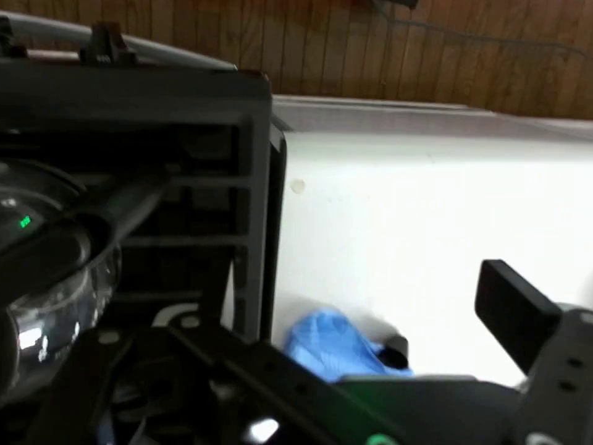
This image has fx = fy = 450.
* **measured depth of the spot at x=517, y=207 (centimeters):** 46
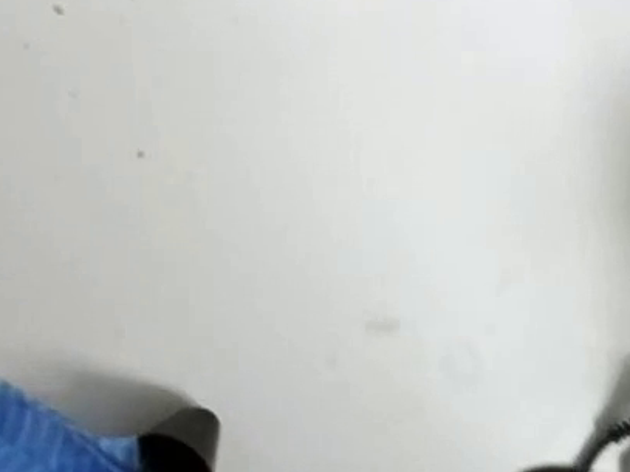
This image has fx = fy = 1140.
* **measured depth of the spot at x=327, y=311 (centimeters):** 49
